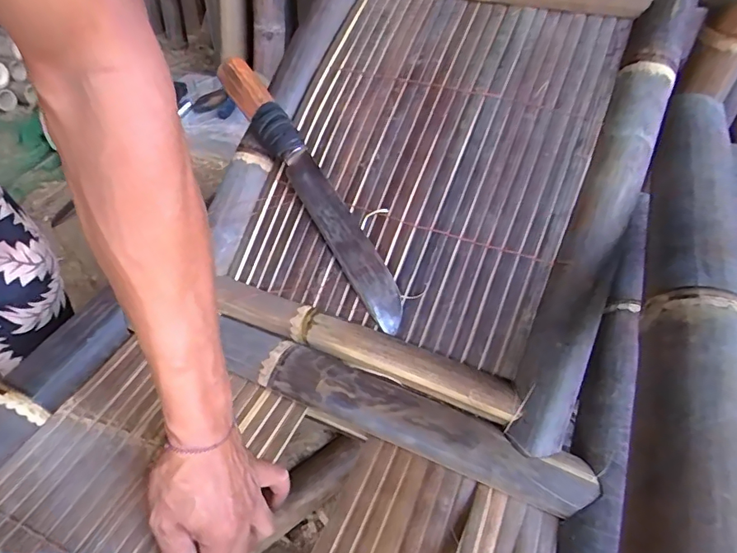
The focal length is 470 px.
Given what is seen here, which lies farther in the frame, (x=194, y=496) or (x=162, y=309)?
(x=194, y=496)

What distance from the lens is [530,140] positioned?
0.463 metres

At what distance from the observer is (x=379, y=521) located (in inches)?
14.65

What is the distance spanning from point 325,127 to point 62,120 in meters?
0.309

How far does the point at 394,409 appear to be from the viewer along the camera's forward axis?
1.369 ft

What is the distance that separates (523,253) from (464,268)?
0.057 m

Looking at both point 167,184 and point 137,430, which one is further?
point 137,430

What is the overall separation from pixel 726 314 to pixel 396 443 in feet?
0.873

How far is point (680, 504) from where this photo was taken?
21.8 centimetres

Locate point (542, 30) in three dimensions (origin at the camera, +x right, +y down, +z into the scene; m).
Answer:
(0.183, -0.257, 0.492)

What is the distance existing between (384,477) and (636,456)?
212mm

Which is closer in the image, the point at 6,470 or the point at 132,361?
the point at 6,470

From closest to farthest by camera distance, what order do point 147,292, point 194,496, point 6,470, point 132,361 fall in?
point 147,292 < point 194,496 < point 6,470 < point 132,361

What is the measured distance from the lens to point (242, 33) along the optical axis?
1.370m

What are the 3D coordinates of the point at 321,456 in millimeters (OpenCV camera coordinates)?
(-67, 255, 667)

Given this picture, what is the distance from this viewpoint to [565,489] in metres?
0.374

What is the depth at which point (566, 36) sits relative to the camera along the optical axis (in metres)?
0.481

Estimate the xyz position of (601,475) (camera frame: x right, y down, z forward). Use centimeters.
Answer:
(18.7, 16.0, 37.6)

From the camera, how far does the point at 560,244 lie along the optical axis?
43.2 cm

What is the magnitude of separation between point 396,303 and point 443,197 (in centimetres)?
11.5

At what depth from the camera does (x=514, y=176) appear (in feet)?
1.507

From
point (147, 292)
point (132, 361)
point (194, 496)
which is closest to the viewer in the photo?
point (147, 292)

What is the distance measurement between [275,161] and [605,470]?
0.424 m
